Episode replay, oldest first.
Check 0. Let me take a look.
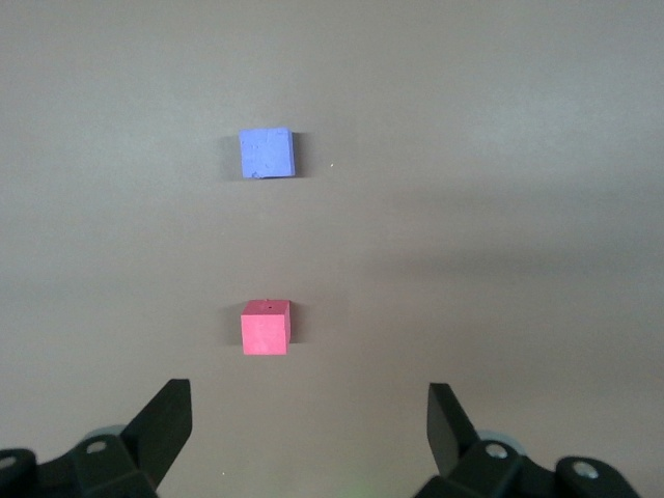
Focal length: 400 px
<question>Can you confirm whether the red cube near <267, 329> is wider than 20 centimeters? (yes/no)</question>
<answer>no</answer>
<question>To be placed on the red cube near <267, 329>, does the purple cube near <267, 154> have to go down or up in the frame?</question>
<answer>down</answer>
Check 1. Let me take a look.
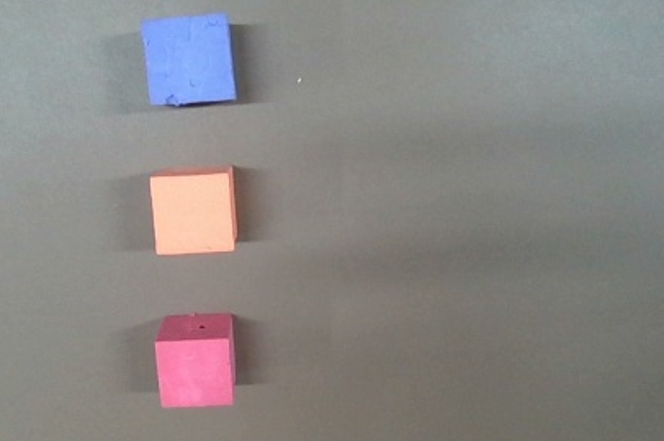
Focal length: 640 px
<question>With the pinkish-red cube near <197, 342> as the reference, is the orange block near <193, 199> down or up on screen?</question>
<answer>up</answer>
